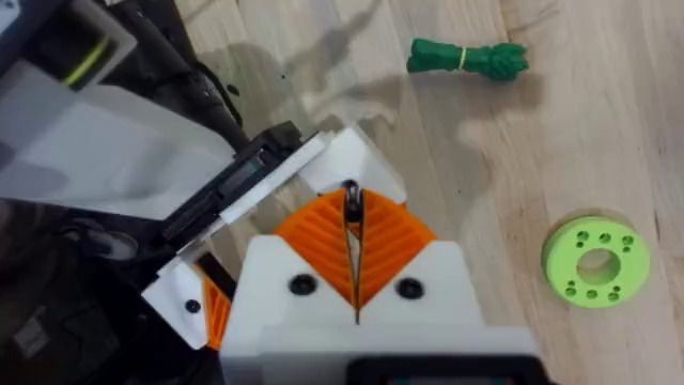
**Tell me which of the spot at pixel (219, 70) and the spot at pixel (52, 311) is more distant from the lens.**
spot at pixel (52, 311)

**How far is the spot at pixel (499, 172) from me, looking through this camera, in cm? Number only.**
37.8

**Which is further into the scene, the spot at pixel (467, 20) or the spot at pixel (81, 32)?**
spot at pixel (467, 20)

